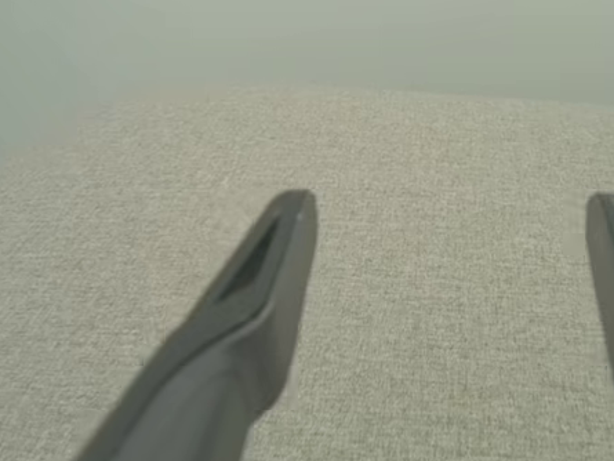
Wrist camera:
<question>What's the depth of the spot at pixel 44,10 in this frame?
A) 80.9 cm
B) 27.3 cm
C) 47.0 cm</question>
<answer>A</answer>
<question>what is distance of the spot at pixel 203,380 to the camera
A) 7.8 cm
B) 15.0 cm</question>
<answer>A</answer>
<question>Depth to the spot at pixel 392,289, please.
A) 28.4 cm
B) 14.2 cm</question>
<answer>A</answer>
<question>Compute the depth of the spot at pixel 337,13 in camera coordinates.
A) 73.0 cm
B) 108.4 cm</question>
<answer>A</answer>
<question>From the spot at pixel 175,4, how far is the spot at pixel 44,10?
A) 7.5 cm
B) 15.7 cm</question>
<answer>B</answer>
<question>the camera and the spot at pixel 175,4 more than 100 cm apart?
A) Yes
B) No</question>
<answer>B</answer>
